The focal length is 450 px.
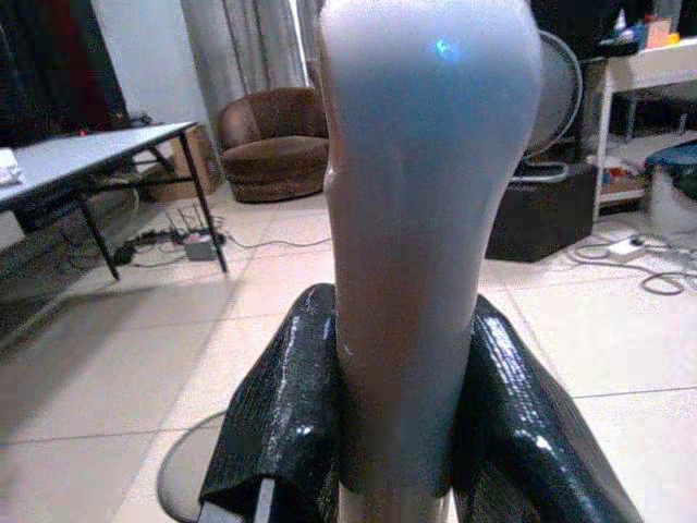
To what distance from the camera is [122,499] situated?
0.938m

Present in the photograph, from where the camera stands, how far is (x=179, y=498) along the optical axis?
73.7cm

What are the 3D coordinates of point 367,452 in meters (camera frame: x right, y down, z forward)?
(0.003, 0.029, 0.067)

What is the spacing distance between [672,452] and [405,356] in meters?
1.083

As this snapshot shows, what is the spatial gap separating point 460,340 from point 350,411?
0.065ft

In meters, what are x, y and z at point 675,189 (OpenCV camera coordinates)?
(1.083, -0.241, 1.463)

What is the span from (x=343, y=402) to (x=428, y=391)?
13mm

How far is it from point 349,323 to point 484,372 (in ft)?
0.077

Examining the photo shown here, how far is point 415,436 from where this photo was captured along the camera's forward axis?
64 millimetres

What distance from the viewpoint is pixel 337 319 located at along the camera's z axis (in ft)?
0.207

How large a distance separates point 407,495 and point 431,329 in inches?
1.23

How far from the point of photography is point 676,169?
4.742 feet

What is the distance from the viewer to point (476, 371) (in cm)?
6.8

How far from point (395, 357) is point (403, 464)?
20 mm

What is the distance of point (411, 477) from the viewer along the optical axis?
0.068 meters

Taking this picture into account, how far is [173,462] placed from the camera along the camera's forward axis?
29.69 inches

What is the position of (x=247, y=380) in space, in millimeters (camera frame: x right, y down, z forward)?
(-16, 19, 70)

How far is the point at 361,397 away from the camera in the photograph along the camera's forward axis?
0.210 feet
